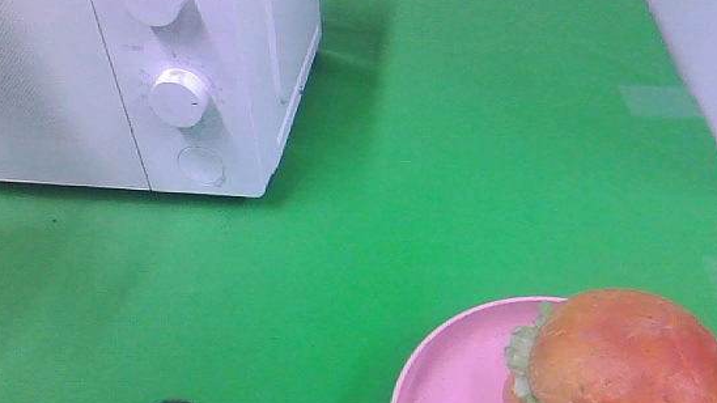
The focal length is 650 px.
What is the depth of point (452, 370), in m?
0.420
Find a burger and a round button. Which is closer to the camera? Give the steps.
Burger: at (627, 353), depth ≈ 31.8 cm
Round button: at (178, 98), depth ≈ 44.0 cm
Compare the depths: 31.8 < 44.0
Closer: burger
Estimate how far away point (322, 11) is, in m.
0.765
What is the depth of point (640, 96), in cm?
65.4
